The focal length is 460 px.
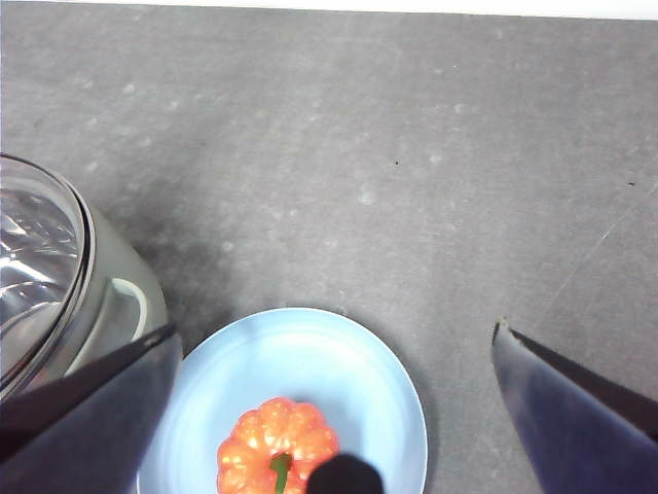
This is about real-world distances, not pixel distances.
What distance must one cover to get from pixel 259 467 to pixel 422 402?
0.431ft

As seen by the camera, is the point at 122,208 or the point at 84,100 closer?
the point at 122,208

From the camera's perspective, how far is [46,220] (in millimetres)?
357

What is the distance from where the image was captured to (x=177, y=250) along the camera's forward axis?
0.45 meters

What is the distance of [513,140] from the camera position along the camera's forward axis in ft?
1.61

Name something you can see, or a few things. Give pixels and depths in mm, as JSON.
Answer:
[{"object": "pumpkin", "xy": [275, 445], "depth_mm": 285}, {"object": "plate", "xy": [307, 371], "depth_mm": 367}]

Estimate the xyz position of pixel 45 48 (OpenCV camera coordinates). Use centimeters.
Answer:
(-43.0, -29.0, 68.4)

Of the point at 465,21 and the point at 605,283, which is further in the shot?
the point at 465,21

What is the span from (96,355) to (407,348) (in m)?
0.22

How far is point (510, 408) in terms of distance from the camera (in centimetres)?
11.9

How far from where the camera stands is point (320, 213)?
460 mm

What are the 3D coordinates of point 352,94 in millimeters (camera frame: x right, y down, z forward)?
(18, -183, 560)

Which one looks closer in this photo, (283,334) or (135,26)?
(283,334)

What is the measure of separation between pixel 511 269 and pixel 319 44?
404mm

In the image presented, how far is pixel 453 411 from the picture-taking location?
34.4 cm

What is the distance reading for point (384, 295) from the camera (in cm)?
40.2

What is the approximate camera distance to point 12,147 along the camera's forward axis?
559mm

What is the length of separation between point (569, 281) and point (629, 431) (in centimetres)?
34.5
